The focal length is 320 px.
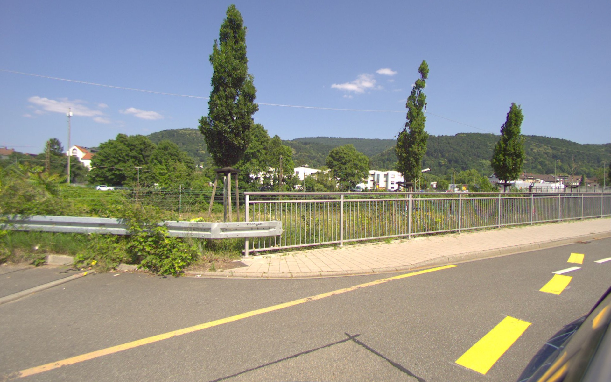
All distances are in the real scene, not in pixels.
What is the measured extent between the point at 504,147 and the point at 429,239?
31.7 feet

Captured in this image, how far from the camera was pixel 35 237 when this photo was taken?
611cm

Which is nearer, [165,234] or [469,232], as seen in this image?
[165,234]

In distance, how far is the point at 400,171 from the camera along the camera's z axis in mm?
12414

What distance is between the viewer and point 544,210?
43.7 feet

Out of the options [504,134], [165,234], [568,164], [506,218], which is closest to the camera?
[165,234]

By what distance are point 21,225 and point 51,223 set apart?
558 millimetres

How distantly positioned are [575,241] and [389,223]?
219 inches

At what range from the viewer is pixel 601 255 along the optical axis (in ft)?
24.2

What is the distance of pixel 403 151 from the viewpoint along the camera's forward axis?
39.2 feet

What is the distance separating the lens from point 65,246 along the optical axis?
599 centimetres

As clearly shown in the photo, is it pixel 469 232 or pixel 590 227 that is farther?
pixel 590 227

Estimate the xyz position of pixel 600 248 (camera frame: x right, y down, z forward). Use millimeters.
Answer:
(7889, 1553, 8349)

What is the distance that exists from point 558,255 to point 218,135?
8638mm

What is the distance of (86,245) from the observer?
20.2 feet

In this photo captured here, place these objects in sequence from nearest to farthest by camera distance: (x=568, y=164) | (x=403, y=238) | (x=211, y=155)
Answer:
(x=211, y=155) < (x=403, y=238) < (x=568, y=164)

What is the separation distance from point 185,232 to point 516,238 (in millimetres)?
8945

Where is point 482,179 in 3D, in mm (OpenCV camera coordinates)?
(8933, -377, 15582)

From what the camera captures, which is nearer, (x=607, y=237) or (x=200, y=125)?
(x=200, y=125)

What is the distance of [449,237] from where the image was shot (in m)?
9.06

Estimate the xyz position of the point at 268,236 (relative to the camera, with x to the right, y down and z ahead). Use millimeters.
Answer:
(-734, 1057, 7108)

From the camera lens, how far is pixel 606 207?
16553 millimetres

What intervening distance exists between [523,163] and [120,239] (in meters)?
17.0
